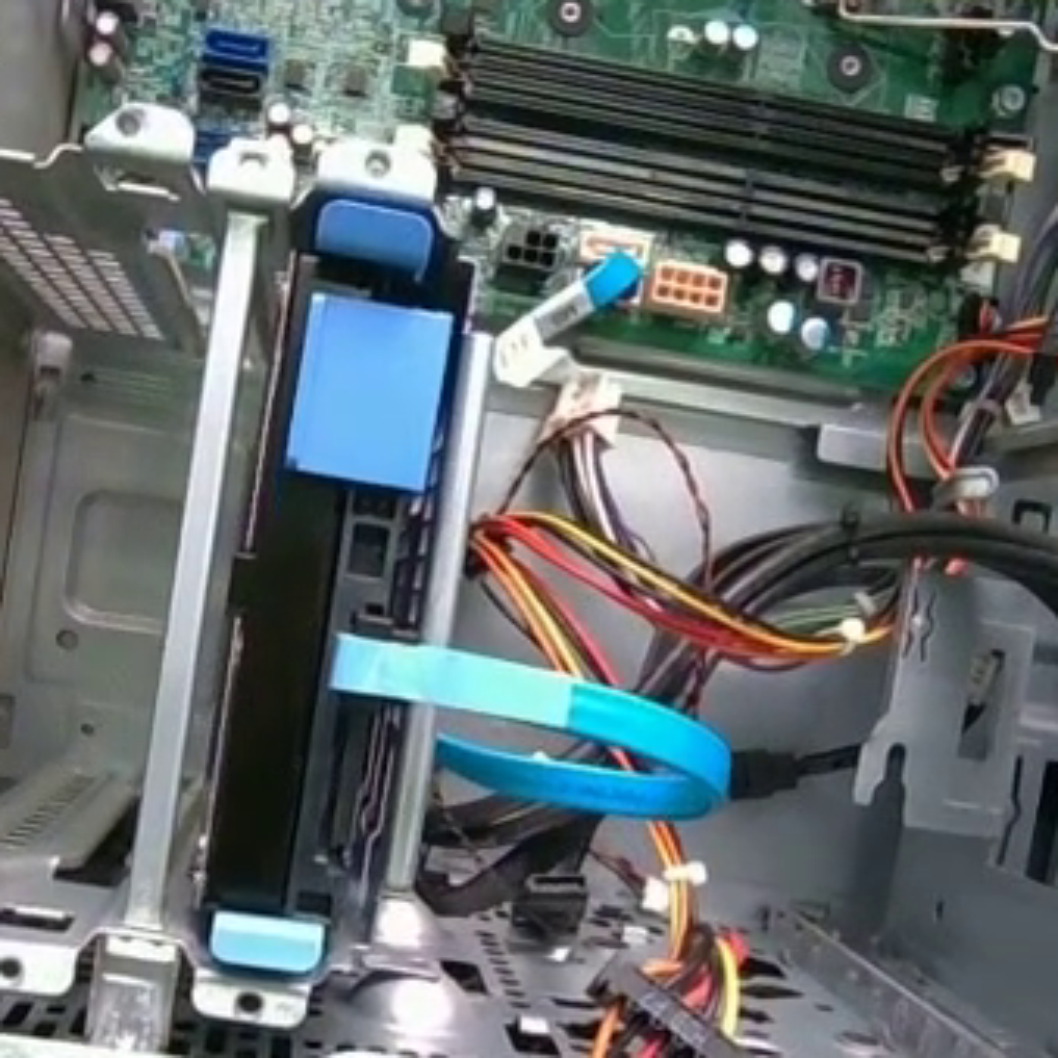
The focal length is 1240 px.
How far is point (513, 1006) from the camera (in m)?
0.242
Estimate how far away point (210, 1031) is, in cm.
19.3
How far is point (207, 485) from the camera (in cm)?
18.3
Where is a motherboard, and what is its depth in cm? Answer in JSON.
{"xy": [625, 70], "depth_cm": 31.4}
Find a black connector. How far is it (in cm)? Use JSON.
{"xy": [653, 1006], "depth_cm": 17.5}
